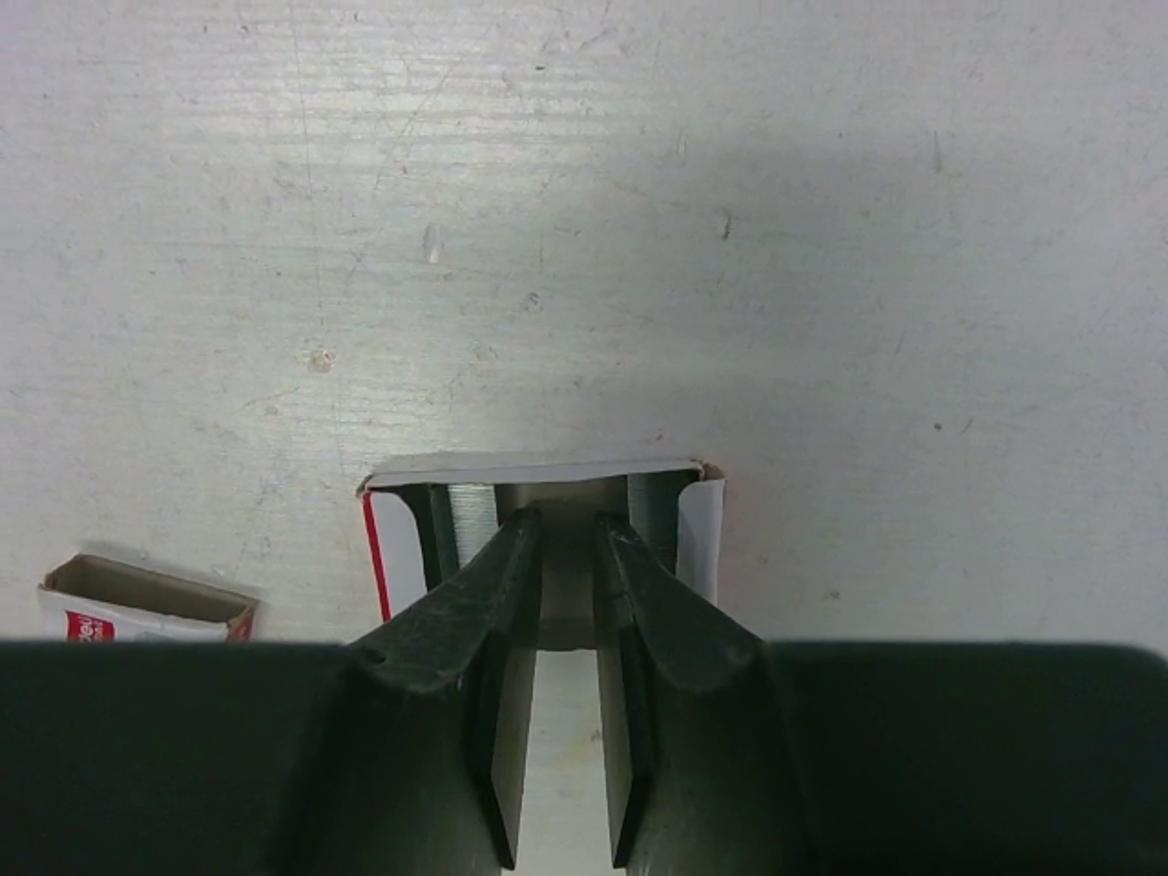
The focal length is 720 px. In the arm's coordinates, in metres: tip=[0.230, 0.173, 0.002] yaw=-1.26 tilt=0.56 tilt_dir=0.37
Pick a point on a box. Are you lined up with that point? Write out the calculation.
Box: at (95, 601)
Going straight down, the gripper lands at: (566, 525)
Gap right in the image ~ -0.095 m
Gap up in the image ~ -0.014 m
Image right, in the arm's axes = (cos(yaw), sin(yaw)) = (cos(-1.26), sin(-1.26)) = (0.306, -0.952)
Image up, in the arm's axes = (-sin(yaw), cos(yaw)) = (0.952, 0.306)
Move = gap right * image right + gap up * image up = -0.095 * (0.306, -0.952) + (-0.014) * (0.952, 0.306) = (-0.042, 0.086) m
New position = tip + move = (0.230, 0.173) + (-0.042, 0.086) = (0.188, 0.259) m
Length of the move = sqrt((-0.042)**2 + 0.086**2) = 0.096 m
Lined up (within 0.02 m)? 0.096 >= 0.02, so no
